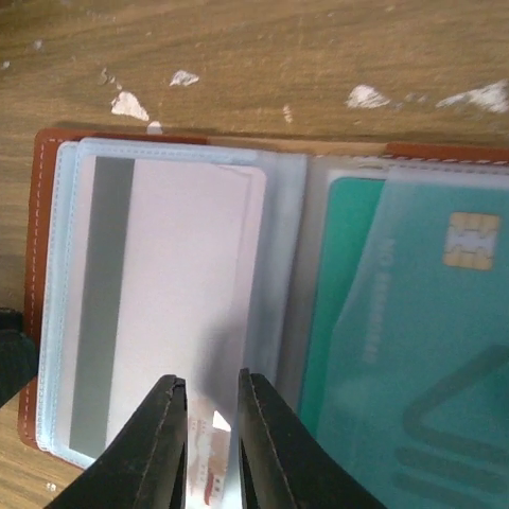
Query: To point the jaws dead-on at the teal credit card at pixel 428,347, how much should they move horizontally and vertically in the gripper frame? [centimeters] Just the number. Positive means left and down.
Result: -4.4, -1.8
